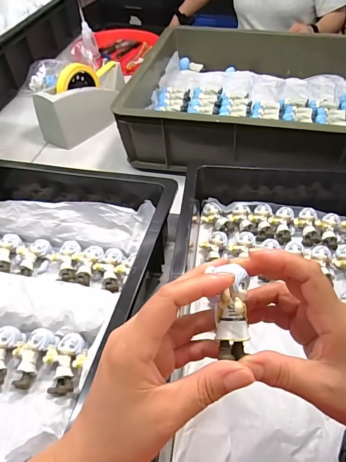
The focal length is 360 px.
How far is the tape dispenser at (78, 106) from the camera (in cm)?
70.4
